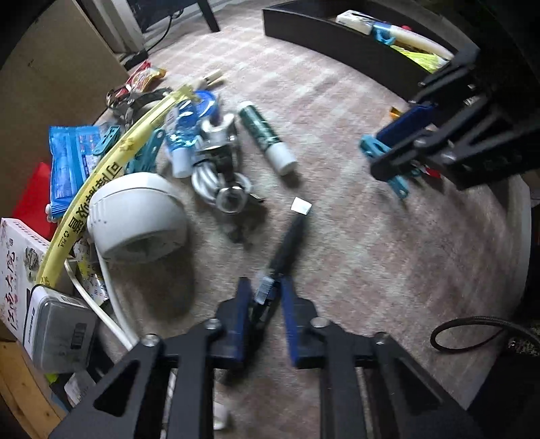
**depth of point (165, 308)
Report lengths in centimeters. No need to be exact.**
Maybe 13 cm.

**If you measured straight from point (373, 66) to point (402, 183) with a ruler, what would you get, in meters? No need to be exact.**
That's roughly 0.14 m.

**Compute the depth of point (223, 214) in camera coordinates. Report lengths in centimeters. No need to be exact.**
About 14 cm from the camera.

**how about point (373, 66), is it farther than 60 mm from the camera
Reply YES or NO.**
YES

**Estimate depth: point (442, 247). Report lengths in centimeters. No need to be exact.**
I'd say 13 cm.

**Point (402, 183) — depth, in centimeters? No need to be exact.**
The depth is 12 cm.

